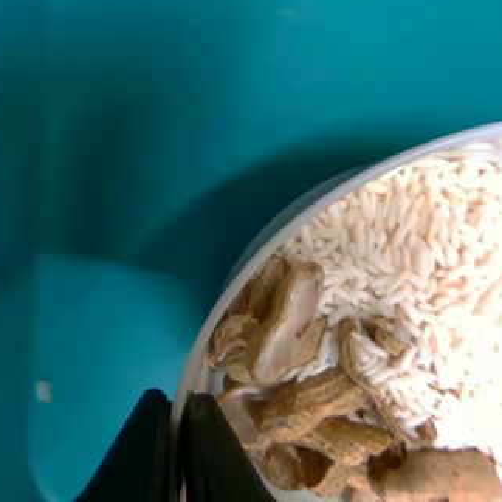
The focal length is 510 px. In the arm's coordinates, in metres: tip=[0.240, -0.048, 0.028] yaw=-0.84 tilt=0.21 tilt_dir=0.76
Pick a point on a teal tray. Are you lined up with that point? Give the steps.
Teal tray: at (178, 82)
Spot straight below the gripper: (175, 335)
Offset right in the picture ≈ 0.000 m
Offset up in the picture ≈ 0.062 m
Picture right, in the arm's axes = (cos(yaw), sin(yaw)) = (cos(-0.84), sin(-0.84)) = (0.667, -0.745)
Picture up, in the arm's axes = (-sin(yaw), cos(yaw)) = (0.745, 0.667)
Move = offset right * picture right + offset up * picture up = 0.000 * (0.667, -0.745) + 0.062 * (0.745, 0.667) = (0.046, 0.041) m
New position = tip + move = (0.240, -0.048) + (0.046, 0.041) = (0.286, -0.007) m
Distance to move = sqrt(0.046^2 + 0.041^2) = 0.062 m
Lined up (within 0.02 m)? 0.062 >= 0.02, so no
